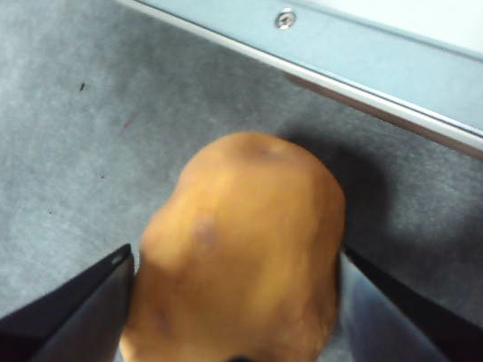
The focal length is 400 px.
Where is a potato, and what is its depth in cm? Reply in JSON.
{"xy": [244, 233], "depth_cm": 10.9}
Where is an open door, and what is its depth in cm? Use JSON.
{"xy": [343, 43], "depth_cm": 11.7}
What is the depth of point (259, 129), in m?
0.17
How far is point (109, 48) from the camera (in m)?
0.22
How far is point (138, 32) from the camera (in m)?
0.21
